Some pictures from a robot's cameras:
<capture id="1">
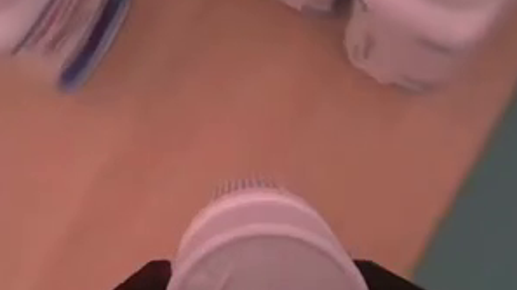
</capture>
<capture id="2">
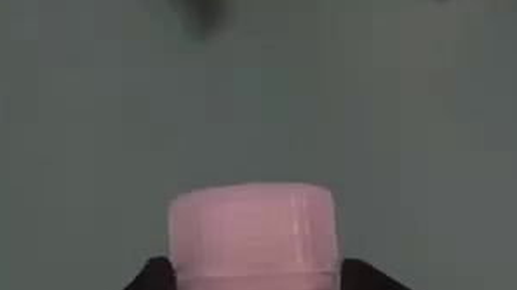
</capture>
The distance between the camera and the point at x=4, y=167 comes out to 303mm.
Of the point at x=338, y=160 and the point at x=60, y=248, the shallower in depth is the point at x=60, y=248.
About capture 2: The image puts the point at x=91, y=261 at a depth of 278mm.
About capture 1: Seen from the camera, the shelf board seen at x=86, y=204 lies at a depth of 212mm.
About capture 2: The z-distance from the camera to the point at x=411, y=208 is 315mm.
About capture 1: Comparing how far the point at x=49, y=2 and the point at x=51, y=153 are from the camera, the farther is the point at x=51, y=153.
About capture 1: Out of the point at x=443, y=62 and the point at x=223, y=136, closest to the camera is the point at x=443, y=62.
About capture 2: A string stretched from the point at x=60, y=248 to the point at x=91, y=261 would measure 18mm.
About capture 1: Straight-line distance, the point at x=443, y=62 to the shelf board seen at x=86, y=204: 135mm.
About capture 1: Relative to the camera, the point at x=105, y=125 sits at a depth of 216mm.
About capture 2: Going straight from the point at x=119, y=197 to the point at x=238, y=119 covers 86mm.
